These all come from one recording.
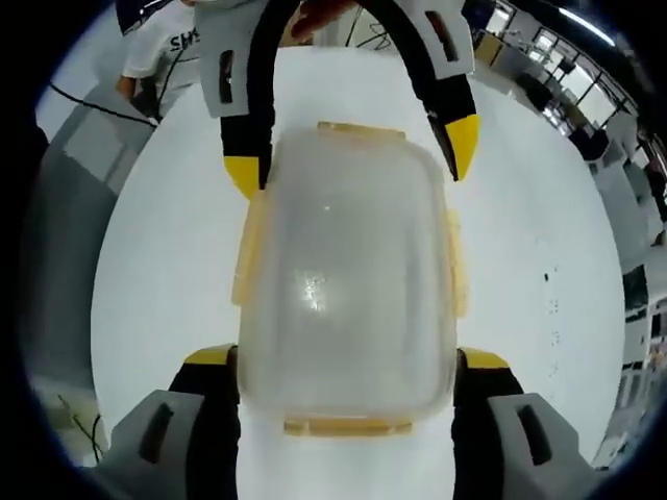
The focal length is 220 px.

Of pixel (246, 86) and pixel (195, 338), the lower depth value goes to pixel (246, 86).
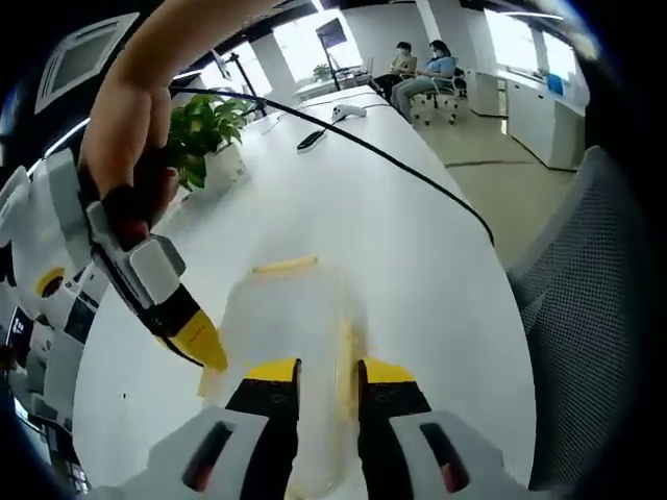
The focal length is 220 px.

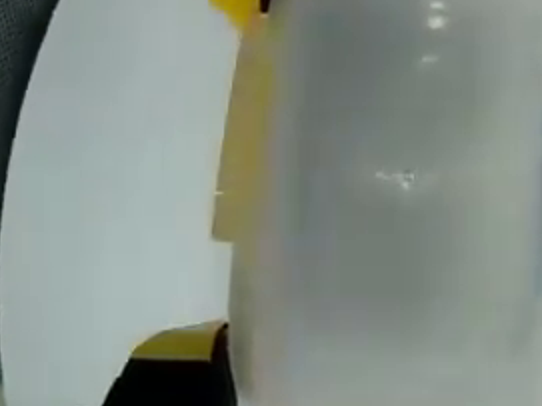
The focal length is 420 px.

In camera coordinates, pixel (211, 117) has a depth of 191 millimeters.
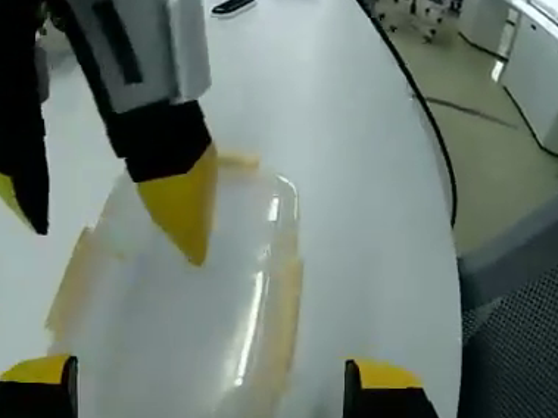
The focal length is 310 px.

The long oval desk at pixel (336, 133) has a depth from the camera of 310 millimeters.
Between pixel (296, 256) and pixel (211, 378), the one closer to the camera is pixel (211, 378).
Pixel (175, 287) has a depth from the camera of 206 millimeters.
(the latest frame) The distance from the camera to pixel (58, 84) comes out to 375 millimeters.
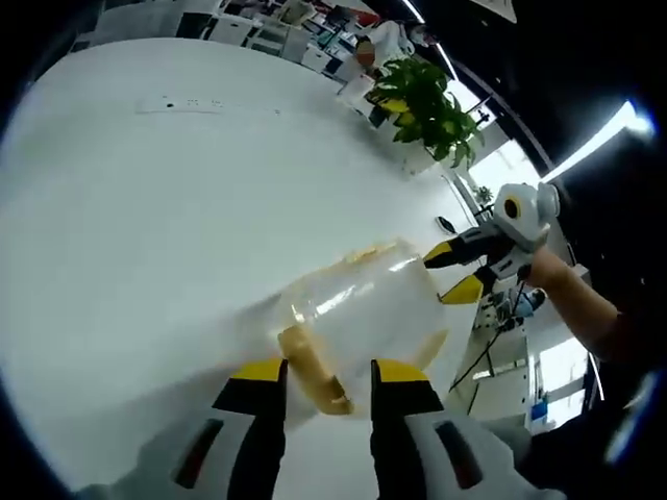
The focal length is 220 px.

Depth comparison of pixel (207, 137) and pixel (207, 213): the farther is pixel (207, 137).
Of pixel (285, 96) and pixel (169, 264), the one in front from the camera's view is pixel (169, 264).
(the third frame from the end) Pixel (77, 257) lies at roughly 211 millimeters from the camera.
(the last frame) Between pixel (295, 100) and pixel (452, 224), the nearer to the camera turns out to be pixel (295, 100).
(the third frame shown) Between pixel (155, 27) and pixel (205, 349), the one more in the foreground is pixel (205, 349).
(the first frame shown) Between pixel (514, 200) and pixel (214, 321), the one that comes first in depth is pixel (214, 321).
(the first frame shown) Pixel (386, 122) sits 238 millimeters from the camera.
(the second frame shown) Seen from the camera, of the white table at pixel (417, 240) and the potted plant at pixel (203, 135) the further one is the potted plant.
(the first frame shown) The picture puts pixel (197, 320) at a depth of 153 millimeters.
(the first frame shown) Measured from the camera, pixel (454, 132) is 88 millimeters away.
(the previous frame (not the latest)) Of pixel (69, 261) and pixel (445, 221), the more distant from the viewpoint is pixel (445, 221).
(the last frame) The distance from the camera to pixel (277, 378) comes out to 86 millimeters.
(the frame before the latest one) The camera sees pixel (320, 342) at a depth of 191 millimeters.
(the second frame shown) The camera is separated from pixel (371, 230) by 282 millimeters.
